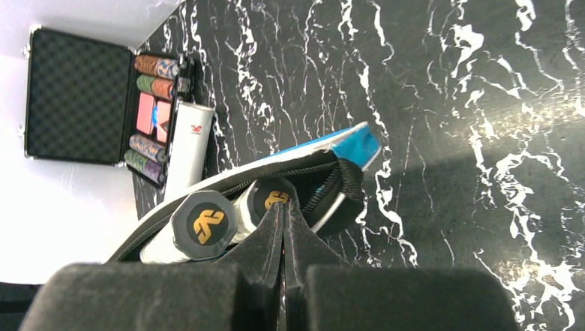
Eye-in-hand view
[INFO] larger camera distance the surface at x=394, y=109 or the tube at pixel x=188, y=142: the tube at pixel x=188, y=142
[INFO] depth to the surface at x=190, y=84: 67 centimeters
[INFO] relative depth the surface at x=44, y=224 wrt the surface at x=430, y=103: 38 centimeters
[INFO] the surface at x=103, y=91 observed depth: 78 centimeters
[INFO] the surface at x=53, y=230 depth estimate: 77 centimeters
